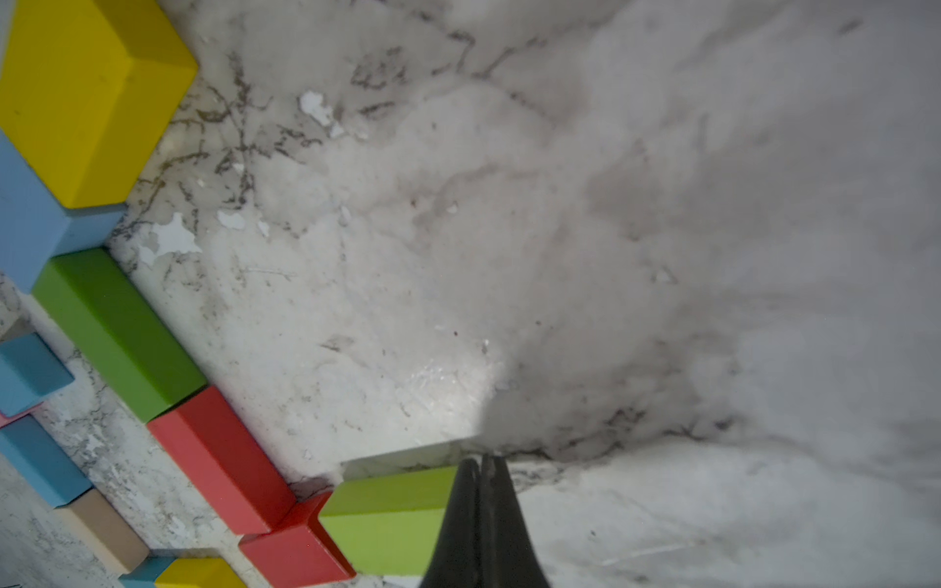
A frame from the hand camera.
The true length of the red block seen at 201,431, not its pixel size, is 6 centimetres.
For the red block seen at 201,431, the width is 3 centimetres.
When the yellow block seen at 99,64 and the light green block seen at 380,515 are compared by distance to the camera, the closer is the yellow block.
